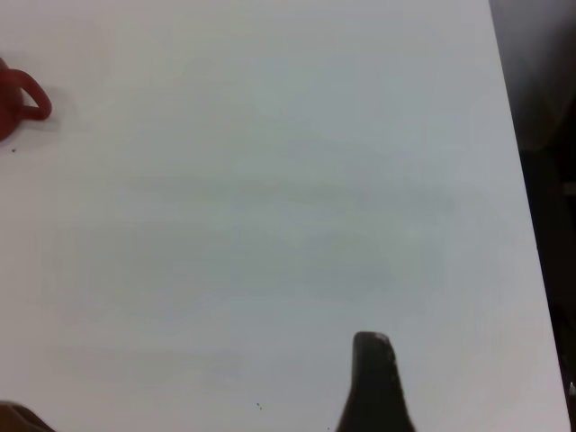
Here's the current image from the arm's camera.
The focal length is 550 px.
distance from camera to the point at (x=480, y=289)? 49.9 cm
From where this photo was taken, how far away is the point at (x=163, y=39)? 63.9 cm
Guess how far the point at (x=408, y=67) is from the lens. 62.9 cm
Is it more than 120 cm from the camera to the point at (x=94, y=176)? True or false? false
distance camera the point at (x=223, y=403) 44.4 cm
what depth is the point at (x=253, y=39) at 64.3 cm
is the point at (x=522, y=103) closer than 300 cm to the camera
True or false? true
